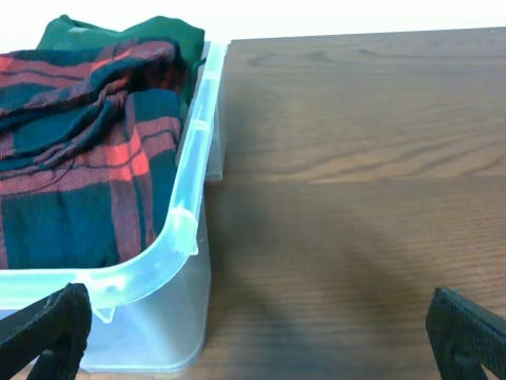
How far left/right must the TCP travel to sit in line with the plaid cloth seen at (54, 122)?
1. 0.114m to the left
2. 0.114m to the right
1
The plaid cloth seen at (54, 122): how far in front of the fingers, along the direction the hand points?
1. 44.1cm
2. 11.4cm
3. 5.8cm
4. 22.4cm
2
